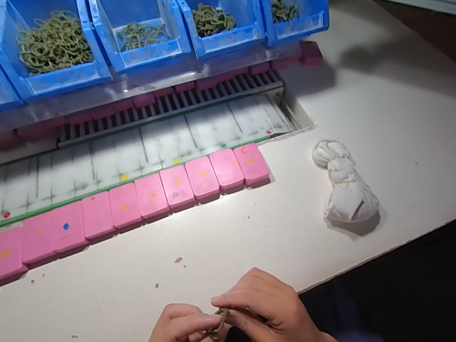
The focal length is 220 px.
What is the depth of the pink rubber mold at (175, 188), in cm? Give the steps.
Endpoints: (171, 167), (184, 208)
Physical size ≈ 7.5 cm
Size in pixels = √((184 - 171)² + (208 - 167)²) = 43 px
Depth = focal length · physical size / size in pixels = 220 · 7.5 / 43 = 38.4 cm
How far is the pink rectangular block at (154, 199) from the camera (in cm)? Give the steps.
Endpoints: (145, 176), (157, 216)
Physical size ≈ 7.1 cm
Size in pixels = √((157 - 145)² + (216 - 176)²) = 42 px
Depth = focal length · physical size / size in pixels = 220 · 7.1 / 42 = 37.2 cm
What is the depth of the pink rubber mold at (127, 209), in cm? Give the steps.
Endpoints: (119, 186), (129, 227)
Physical size ≈ 7.1 cm
Size in pixels = √((129 - 119)² + (227 - 186)²) = 42 px
Depth = focal length · physical size / size in pixels = 220 · 7.1 / 42 = 37.2 cm
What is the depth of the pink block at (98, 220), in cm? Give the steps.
Endpoints: (93, 195), (102, 239)
Physical size ≈ 7.5 cm
Size in pixels = √((102 - 93)² + (239 - 195)²) = 45 px
Depth = focal length · physical size / size in pixels = 220 · 7.5 / 45 = 36.7 cm
